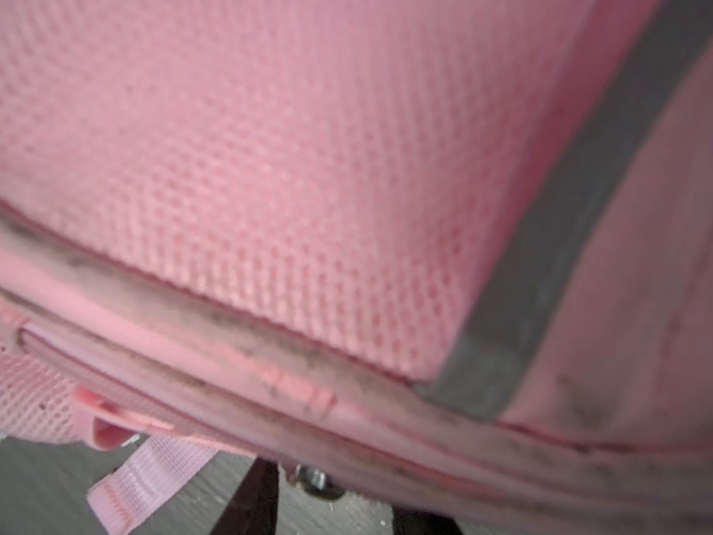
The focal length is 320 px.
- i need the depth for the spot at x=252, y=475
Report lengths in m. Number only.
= 0.075
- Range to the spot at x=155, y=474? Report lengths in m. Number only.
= 0.143
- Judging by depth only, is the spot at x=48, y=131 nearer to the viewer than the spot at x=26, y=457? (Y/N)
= Y
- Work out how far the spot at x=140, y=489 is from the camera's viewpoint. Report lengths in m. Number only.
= 0.143
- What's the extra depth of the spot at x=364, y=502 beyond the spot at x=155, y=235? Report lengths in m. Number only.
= 0.090
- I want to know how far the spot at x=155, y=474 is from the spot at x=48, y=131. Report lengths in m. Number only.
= 0.153
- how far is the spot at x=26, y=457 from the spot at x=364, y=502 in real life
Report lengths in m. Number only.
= 0.169
